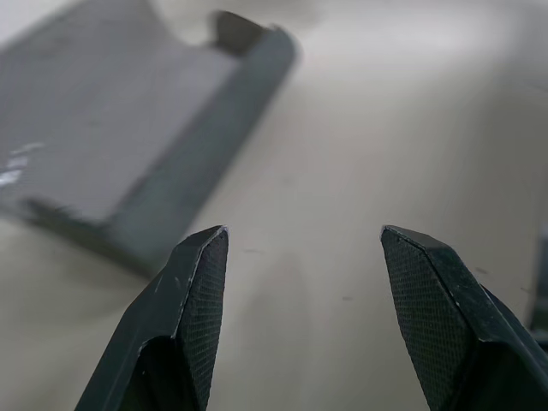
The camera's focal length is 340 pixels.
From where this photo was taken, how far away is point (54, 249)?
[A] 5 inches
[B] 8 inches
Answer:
A
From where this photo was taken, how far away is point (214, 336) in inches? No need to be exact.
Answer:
3 inches.
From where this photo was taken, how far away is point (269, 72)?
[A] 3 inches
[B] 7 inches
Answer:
B
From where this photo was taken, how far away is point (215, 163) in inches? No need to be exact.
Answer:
6 inches.
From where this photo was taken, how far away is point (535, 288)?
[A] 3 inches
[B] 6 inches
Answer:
B
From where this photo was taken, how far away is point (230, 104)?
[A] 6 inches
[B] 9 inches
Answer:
A
